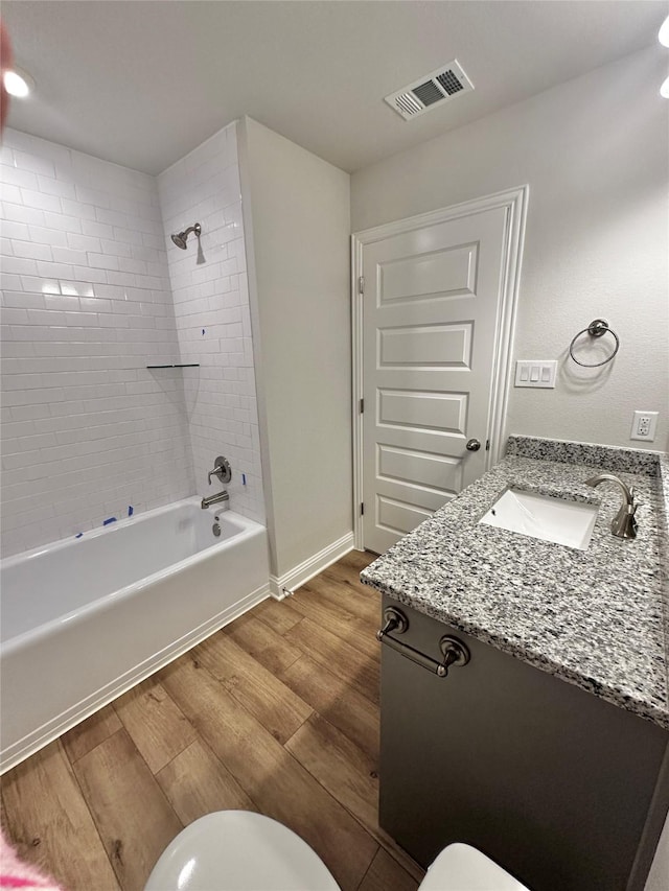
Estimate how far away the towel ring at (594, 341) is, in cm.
150.8
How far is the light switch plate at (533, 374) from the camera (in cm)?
169.7
